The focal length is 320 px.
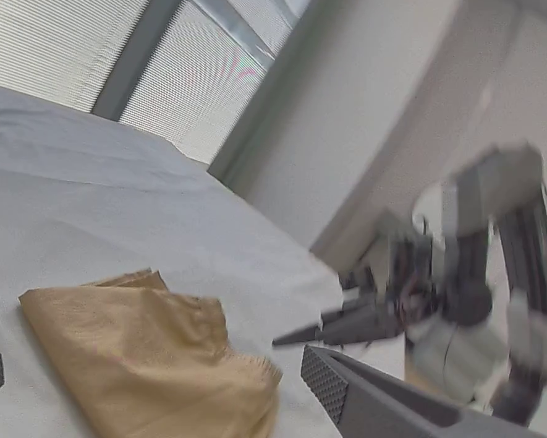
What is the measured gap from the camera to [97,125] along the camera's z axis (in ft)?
3.44

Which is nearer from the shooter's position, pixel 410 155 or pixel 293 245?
pixel 293 245

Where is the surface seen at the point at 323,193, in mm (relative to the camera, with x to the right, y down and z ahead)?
(327, -163, 2168)

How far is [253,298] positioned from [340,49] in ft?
6.50

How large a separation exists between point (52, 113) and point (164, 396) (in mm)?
983

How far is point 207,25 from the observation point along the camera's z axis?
4.883 ft

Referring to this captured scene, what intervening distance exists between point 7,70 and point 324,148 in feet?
6.08

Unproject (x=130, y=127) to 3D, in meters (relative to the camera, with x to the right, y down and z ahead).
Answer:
(-0.666, -0.444, 1.388)

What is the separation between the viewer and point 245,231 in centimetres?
103.4

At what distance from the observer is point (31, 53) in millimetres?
885

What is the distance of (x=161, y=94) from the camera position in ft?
5.04

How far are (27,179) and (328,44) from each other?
2.15 m

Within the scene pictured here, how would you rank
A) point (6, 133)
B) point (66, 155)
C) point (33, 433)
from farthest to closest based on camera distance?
point (66, 155), point (6, 133), point (33, 433)

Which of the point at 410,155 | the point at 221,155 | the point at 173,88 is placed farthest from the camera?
the point at 410,155

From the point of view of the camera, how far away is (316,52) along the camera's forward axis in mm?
2108

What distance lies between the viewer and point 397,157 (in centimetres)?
266.5

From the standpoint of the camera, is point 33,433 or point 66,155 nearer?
point 33,433

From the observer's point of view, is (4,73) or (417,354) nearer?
(4,73)

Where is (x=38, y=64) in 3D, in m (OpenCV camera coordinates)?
(-0.885, -0.630, 0.935)

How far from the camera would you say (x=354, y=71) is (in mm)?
2068

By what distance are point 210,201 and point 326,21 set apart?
1.75 m

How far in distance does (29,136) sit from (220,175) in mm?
1610

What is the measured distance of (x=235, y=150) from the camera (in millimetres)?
2154
